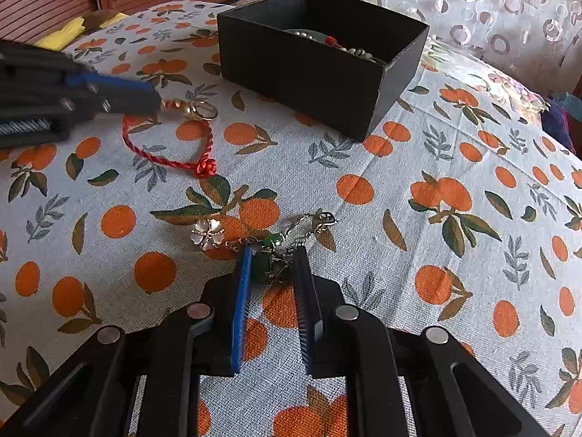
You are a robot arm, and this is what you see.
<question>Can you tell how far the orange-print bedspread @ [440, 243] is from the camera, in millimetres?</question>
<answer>Roughly 136 mm from the viewpoint.</answer>
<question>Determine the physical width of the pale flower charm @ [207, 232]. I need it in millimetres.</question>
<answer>Something like 16 mm.</answer>
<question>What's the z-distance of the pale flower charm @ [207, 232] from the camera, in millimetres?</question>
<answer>134 mm.</answer>
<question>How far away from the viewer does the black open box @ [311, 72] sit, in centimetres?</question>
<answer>About 16.9 cm.</answer>
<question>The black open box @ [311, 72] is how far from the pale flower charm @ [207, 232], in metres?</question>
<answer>Close to 0.111 m.</answer>
